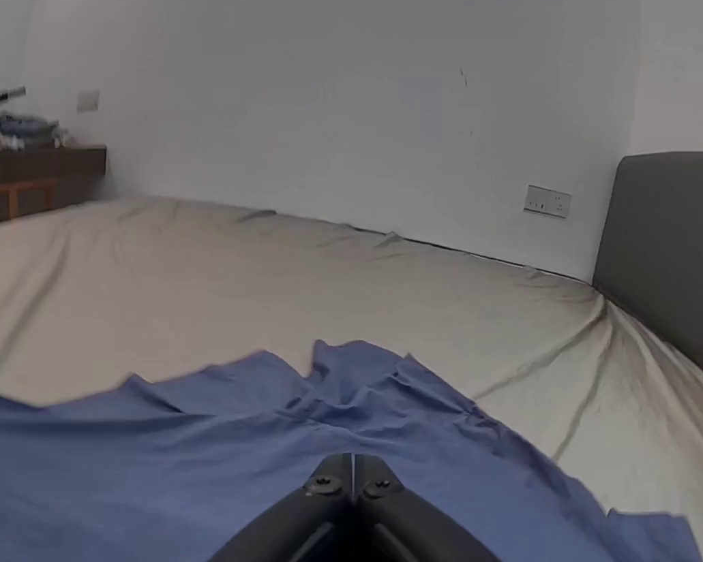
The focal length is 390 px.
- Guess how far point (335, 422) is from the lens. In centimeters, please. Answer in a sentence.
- The distance between the lens and point (335, 422) is 39.7 cm.
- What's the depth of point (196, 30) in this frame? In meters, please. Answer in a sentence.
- From the viewpoint of this photo, point (196, 30) is 1.427 m away.
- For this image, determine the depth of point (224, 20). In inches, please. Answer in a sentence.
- Looking through the camera, point (224, 20) is about 55.0 in away.
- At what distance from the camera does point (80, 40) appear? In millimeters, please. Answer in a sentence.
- Measured from the camera, point (80, 40) is 1540 mm away.
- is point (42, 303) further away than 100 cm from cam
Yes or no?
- No.
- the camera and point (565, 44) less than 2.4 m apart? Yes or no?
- Yes.
